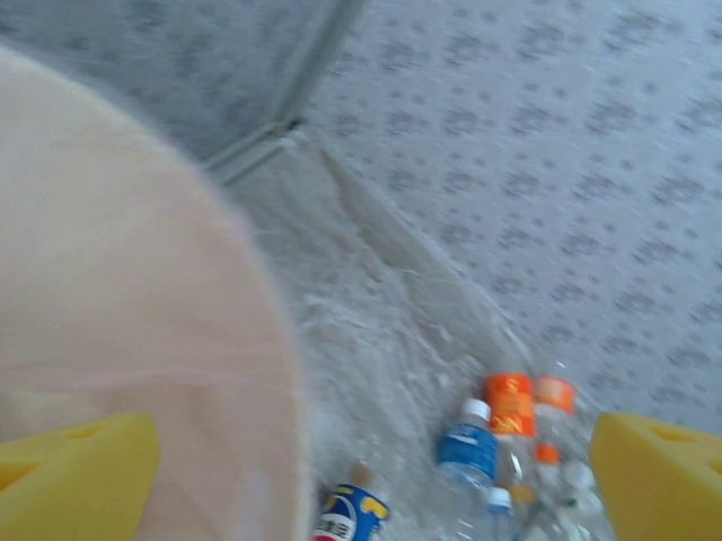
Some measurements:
camera depth of point x=370, y=499:
40 cm
point x=70, y=274 distance to camera:
20 cm
range to point x=311, y=392:
48 cm
viewer distance to point x=674, y=446:
7 cm
camera range to point x=313, y=381:
48 cm
